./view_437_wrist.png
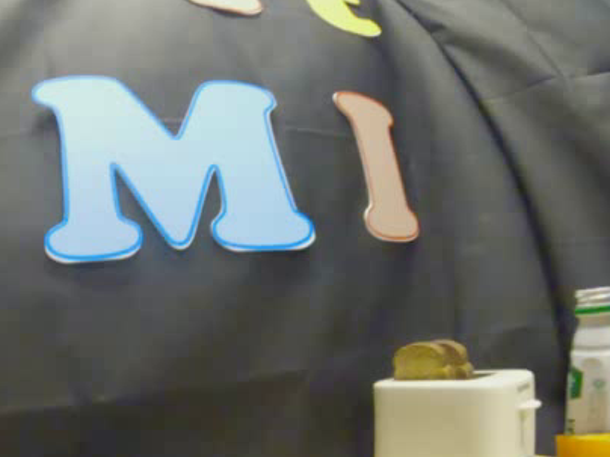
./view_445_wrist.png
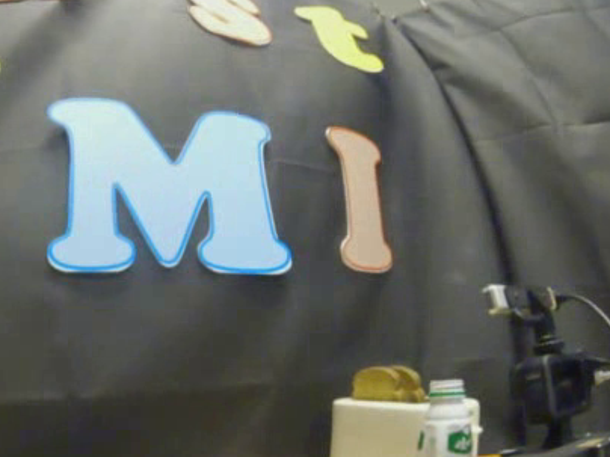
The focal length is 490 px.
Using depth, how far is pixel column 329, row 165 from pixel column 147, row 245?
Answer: Approximately 0.419 meters
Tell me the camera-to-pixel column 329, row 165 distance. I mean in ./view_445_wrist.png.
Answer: Approximately 0.931 meters
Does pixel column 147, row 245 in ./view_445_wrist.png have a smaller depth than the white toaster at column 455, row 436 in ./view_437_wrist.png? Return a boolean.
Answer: False
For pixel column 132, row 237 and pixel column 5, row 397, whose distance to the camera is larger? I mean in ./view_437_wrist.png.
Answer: Pixel column 132, row 237
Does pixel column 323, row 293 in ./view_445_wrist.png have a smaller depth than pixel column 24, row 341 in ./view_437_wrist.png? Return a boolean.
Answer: False
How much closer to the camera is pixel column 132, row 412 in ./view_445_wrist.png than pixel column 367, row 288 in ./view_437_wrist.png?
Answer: 0.187 meters
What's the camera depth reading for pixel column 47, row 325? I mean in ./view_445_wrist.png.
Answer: Approximately 0.542 meters
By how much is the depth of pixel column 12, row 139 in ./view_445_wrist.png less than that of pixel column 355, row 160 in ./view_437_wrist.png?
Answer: 0.231 meters
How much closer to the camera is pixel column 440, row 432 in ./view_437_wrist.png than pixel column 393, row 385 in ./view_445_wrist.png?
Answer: 0.108 meters
